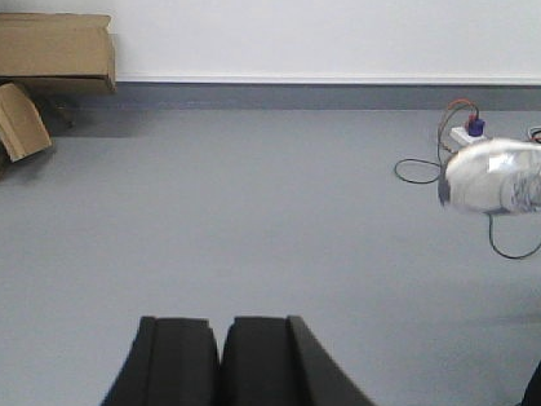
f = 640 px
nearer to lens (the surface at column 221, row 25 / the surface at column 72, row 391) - the surface at column 72, row 391
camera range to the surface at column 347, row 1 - 2.21 m
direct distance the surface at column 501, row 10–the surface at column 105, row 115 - 1.43 m
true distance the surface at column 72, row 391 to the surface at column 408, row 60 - 1.67 m
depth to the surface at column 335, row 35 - 2.28 m
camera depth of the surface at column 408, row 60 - 2.35 m
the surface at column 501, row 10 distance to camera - 2.28 m
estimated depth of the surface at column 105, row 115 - 2.29 m
